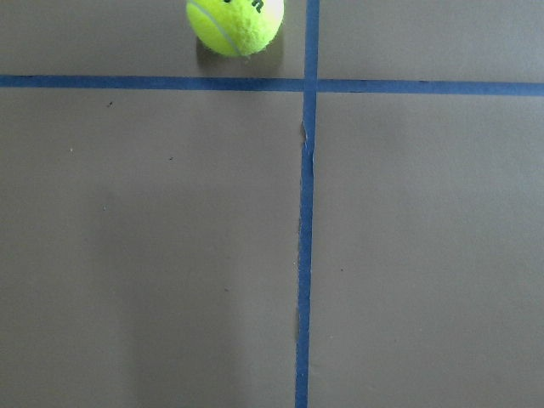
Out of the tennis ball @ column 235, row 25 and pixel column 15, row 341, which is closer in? The tennis ball @ column 235, row 25 sits closer.
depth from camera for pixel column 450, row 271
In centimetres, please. It's roughly 31.8 centimetres from the lens.
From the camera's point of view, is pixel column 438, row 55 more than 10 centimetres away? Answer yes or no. Yes
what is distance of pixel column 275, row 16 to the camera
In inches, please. 10.4 inches, roughly.
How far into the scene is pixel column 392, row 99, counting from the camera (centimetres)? Pixel column 392, row 99 sits about 31.1 centimetres away.
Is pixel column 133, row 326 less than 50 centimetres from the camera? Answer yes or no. Yes
